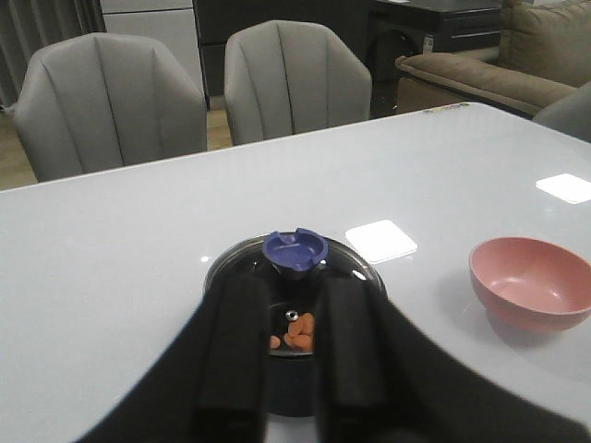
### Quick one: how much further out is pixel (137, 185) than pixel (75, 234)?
13.9cm

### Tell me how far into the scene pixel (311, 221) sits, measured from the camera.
70.7cm

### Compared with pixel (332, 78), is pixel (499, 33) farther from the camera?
Yes

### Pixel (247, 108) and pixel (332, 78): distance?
30.0cm

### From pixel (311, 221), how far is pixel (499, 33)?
177.3cm

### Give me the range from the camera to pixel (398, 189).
78.9cm

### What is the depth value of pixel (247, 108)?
131.6cm

